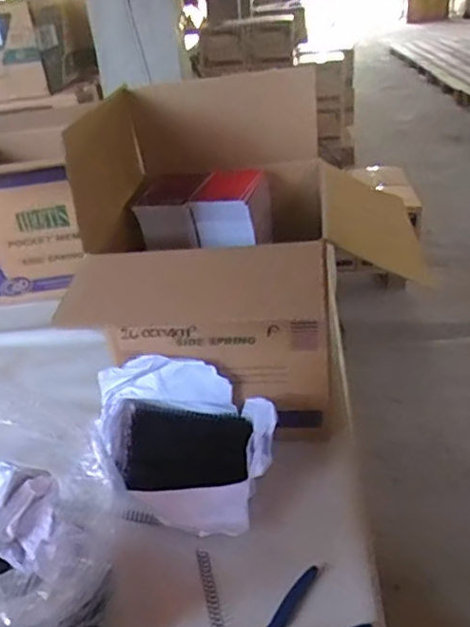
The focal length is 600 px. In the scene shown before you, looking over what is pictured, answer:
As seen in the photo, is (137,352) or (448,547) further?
(448,547)

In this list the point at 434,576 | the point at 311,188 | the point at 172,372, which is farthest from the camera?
the point at 434,576

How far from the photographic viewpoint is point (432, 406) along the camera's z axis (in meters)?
1.963

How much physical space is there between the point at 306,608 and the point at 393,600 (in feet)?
3.202

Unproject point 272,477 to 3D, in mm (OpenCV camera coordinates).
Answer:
(50, 221, 804)

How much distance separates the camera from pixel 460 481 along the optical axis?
179.8 cm

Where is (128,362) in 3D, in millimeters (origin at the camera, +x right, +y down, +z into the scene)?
(-135, 62, 752)

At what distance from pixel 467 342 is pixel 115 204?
74.10 inches

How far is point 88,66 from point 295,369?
1.649m

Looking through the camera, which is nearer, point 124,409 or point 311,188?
point 124,409

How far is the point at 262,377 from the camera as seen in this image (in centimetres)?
76.2

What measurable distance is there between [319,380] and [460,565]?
3.383 feet

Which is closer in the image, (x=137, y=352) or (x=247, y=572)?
(x=247, y=572)

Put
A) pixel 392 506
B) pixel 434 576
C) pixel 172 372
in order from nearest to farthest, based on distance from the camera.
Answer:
pixel 172 372 < pixel 434 576 < pixel 392 506

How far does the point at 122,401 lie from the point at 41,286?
50.9 cm

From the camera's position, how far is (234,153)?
1019 mm

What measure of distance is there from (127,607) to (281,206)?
0.607 m

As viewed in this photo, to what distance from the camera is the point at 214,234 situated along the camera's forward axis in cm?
82.9

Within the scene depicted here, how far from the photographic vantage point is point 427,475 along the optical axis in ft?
5.927

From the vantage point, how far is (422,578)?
1457 millimetres

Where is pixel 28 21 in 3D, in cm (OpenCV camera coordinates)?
(-61.3, -86.3, 175.6)

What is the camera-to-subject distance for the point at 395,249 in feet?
3.392

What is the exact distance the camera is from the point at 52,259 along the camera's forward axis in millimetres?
1142
